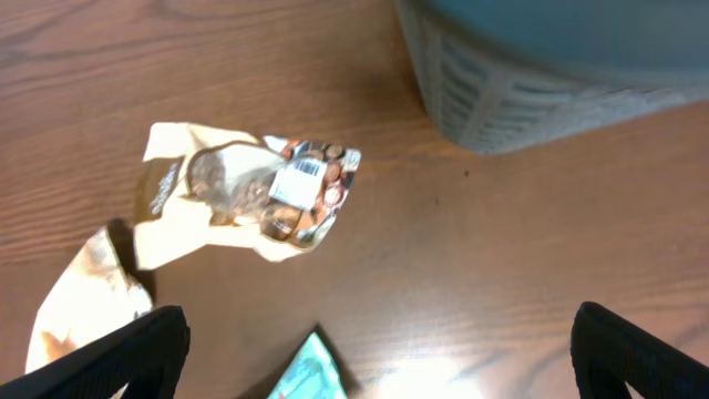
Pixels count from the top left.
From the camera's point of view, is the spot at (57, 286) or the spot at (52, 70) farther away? I think the spot at (52, 70).
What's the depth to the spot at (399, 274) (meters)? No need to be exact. I'd estimate 0.34 meters.
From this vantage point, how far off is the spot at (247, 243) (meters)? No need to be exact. Approximately 0.35 meters.
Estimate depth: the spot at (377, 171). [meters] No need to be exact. It's about 0.35 meters away.
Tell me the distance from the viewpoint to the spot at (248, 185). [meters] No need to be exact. Roughly 0.33 meters.
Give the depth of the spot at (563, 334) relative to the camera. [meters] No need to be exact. The camera is 0.31 meters from the spot at (563, 334).
